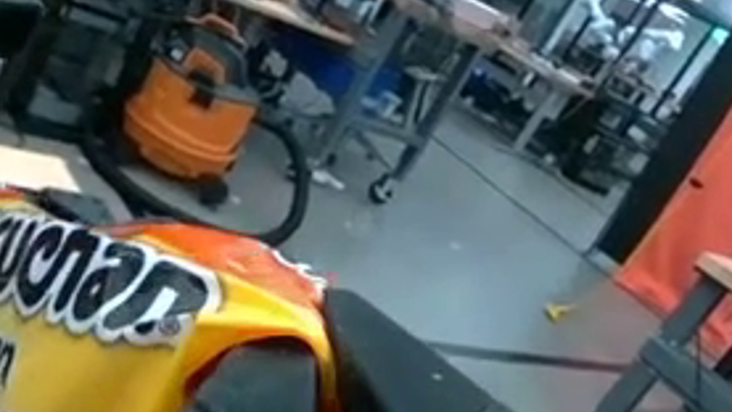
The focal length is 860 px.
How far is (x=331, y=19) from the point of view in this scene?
395.6 cm

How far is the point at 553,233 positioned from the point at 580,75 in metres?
1.00

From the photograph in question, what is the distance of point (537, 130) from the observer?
5.81m

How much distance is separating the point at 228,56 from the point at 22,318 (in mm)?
3242

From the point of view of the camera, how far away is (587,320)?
4440mm

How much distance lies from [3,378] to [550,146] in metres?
5.83

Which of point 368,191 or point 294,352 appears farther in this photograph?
point 368,191

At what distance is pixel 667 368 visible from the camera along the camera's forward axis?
2.80 meters

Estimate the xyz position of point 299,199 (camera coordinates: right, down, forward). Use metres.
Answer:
(-0.276, -0.028, 3.425)

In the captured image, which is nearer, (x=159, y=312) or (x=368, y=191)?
(x=159, y=312)

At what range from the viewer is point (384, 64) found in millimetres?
3949

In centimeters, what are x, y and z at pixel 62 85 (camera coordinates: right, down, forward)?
(-116.2, -46.0, 312.0)

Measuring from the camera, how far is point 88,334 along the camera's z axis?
9.8 centimetres

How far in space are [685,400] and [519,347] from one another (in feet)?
2.95

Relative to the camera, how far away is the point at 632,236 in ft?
16.59

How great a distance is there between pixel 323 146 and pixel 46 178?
10.873ft

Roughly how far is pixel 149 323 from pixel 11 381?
0.03m

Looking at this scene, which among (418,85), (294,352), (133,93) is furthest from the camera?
(418,85)

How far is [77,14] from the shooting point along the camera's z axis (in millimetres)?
2914

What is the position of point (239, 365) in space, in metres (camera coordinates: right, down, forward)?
(-0.012, 0.015, 0.082)

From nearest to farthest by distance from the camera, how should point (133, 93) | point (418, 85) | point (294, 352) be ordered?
point (294, 352), point (133, 93), point (418, 85)

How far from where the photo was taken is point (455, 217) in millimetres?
4798
